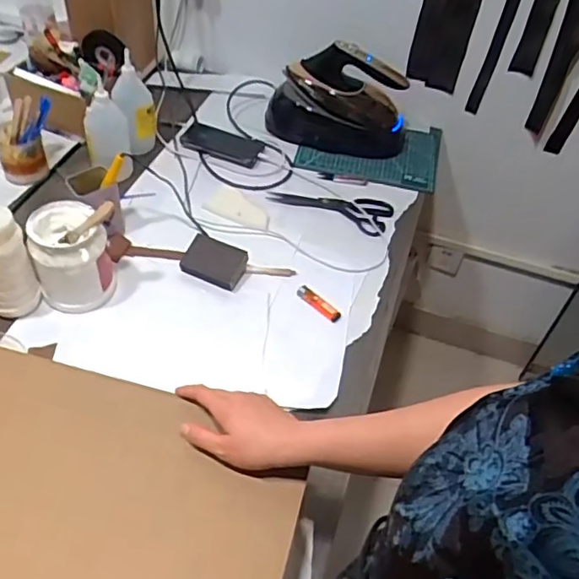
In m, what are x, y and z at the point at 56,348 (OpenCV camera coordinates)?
(-0.360, 0.091, 0.909)

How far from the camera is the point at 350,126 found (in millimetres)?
1287

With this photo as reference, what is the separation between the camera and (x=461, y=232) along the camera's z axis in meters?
1.58

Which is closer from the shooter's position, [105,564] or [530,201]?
[105,564]

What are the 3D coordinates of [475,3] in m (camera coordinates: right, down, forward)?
(0.386, -0.593, 1.221)

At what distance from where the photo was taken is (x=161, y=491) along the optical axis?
0.60m

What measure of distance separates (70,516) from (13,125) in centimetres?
79.5

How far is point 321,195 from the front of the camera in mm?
1195

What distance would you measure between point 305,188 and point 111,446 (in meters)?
0.72

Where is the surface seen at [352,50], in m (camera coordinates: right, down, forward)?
(0.130, -0.494, 1.215)

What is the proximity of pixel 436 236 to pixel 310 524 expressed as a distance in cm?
103.9

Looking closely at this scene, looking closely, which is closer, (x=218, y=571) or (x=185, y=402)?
(x=218, y=571)

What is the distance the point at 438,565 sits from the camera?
275 mm

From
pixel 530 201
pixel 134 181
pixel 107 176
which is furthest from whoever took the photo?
pixel 530 201

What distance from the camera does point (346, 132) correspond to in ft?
4.23

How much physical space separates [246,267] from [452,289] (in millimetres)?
920

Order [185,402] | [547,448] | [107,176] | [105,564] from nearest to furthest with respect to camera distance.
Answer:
[547,448]
[105,564]
[185,402]
[107,176]

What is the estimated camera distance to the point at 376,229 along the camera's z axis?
1.15m

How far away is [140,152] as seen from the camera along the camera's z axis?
48.05 inches

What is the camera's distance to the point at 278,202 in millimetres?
1173

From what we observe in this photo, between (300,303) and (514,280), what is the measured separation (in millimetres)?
924

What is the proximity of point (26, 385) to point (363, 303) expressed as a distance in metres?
0.56

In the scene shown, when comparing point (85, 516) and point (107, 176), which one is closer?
point (85, 516)
